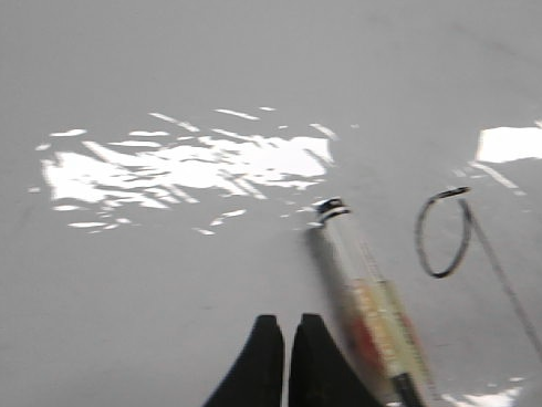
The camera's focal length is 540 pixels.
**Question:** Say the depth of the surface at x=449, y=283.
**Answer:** 267 mm

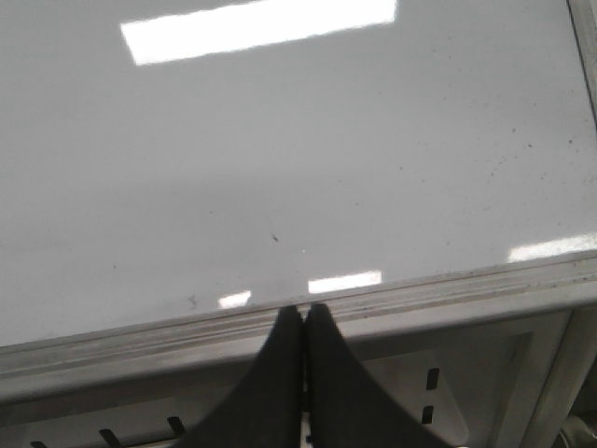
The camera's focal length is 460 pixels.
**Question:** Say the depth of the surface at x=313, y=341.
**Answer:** 92 mm

